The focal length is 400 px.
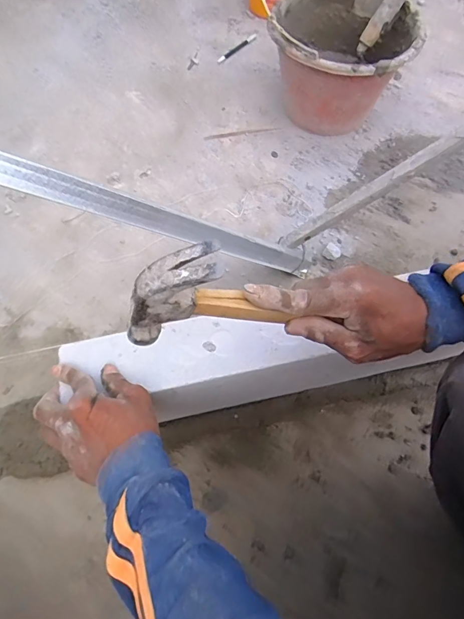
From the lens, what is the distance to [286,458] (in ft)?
2.006

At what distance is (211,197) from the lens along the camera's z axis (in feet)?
2.625

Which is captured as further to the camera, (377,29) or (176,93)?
(176,93)

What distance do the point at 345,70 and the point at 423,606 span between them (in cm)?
80.0

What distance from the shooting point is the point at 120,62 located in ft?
3.244

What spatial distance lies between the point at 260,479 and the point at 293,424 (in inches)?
3.62

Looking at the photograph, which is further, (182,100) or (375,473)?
(182,100)

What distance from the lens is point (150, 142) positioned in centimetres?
85.9

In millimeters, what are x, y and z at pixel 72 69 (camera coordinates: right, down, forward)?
(-416, -627, 973)

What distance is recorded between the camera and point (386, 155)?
86.0 cm

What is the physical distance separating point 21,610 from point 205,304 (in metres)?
0.519

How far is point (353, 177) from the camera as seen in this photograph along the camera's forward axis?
2.701ft

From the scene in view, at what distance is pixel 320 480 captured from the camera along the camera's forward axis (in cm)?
60.4

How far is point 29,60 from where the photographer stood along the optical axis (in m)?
0.982

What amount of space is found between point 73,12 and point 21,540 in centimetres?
128.8

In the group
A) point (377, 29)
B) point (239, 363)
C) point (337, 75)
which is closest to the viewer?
point (239, 363)

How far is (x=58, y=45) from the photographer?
1.008 metres

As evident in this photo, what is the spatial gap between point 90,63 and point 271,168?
0.593m

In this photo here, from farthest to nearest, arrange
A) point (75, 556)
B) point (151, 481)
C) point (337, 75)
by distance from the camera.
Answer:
point (337, 75) → point (75, 556) → point (151, 481)

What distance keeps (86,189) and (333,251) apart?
493mm

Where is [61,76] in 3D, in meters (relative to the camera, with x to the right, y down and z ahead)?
(-0.440, -0.601, 0.961)

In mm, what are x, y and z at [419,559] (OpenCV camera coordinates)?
(245, 325, 570)

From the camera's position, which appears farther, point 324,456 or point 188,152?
point 188,152
